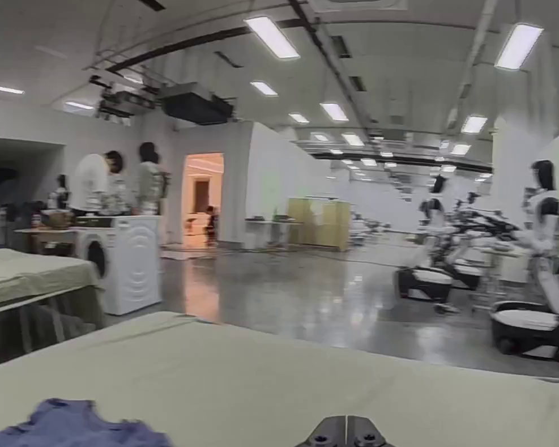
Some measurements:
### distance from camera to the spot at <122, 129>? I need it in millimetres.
That's 7814 mm.

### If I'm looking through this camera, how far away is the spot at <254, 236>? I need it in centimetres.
It's roughly 758.5 cm from the lens.

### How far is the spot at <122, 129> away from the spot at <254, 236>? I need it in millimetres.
Roughly 4556 mm in a straight line.

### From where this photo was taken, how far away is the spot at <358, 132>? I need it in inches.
The spot at <358, 132> sits about 320.9 in away.

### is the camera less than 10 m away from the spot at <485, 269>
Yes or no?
yes

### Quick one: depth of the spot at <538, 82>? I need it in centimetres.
About 441.1 cm from the camera.

